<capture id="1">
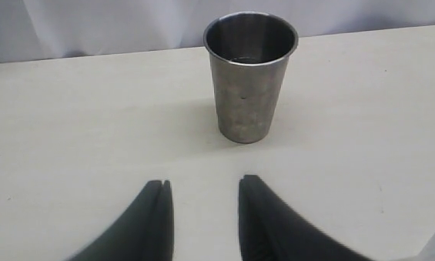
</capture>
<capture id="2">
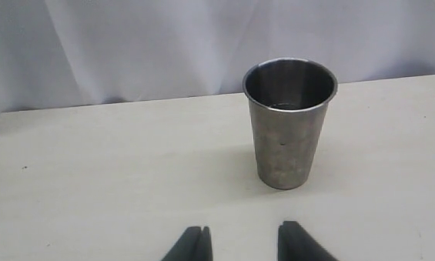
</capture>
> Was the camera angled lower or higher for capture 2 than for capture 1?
Higher.
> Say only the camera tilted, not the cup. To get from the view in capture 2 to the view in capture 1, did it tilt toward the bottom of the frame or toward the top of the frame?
Toward the bottom of the frame.
